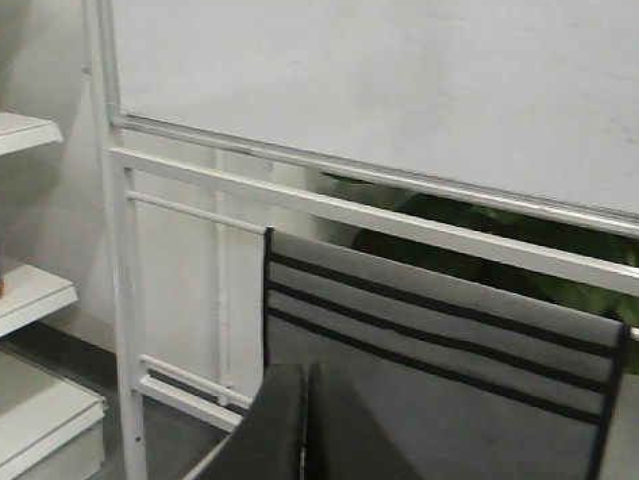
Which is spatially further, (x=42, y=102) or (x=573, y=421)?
(x=42, y=102)

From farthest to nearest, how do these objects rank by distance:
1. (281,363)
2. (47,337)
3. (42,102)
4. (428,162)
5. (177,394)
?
(47,337)
(42,102)
(177,394)
(281,363)
(428,162)

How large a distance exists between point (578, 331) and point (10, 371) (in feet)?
3.966

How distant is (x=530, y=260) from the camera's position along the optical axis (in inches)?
25.28

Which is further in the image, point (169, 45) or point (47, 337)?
point (47, 337)

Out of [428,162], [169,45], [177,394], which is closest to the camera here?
[428,162]

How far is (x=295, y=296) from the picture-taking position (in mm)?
802

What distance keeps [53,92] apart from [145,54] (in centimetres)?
69.0

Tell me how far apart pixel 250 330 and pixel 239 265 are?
0.459 feet

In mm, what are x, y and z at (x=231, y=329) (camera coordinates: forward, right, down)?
(1363, -181, 183)

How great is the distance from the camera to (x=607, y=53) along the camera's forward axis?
1.843 feet

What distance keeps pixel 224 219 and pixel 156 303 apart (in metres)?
0.691

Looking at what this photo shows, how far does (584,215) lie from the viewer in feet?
1.986

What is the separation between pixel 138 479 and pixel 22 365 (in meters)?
0.493

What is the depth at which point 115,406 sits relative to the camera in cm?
157.8

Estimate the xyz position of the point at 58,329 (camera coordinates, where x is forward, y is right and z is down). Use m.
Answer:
(1.679, -0.657, 0.225)

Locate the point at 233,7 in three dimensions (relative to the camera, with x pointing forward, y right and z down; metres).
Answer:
(0.720, -0.093, -0.249)

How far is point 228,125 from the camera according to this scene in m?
0.776

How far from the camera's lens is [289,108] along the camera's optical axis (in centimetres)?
72.8

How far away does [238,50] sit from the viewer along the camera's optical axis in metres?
0.735

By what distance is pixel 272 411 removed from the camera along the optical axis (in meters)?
0.096

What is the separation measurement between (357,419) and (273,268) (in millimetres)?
718

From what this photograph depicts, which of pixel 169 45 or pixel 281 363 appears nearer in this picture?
pixel 169 45
